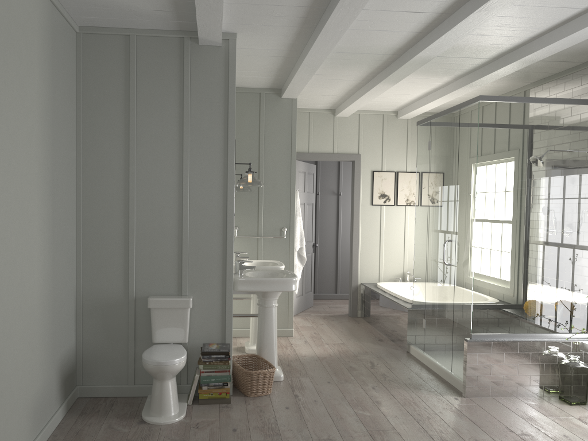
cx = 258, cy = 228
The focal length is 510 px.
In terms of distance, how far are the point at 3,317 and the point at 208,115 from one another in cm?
207

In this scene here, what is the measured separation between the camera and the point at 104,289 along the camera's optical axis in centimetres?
385

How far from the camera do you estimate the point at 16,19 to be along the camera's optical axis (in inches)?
104

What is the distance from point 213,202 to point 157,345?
1147 mm

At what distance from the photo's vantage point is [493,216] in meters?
3.98

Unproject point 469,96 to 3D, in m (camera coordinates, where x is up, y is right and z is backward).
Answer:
(1.52, 2.45, -5.88)

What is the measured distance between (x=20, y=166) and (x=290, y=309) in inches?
145

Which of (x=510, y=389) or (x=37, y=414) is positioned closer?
(x=37, y=414)

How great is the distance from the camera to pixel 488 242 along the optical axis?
3.98 m

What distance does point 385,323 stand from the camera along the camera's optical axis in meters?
5.87

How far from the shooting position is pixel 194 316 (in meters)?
3.91

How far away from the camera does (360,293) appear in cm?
688

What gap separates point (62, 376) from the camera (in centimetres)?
351

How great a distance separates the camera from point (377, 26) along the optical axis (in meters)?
3.64

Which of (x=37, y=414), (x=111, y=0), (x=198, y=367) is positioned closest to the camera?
(x=37, y=414)

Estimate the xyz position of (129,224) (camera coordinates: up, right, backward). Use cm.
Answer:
(3, -97, -383)

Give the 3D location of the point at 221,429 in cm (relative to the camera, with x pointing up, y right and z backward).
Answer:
(-133, -25, -334)

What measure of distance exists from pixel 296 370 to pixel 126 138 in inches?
98.0

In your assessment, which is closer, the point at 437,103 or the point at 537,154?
the point at 537,154

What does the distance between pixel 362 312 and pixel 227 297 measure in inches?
132

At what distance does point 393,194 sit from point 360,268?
1.08 m

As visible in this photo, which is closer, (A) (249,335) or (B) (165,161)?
(B) (165,161)

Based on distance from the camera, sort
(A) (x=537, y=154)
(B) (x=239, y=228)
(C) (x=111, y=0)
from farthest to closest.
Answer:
(B) (x=239, y=228), (A) (x=537, y=154), (C) (x=111, y=0)
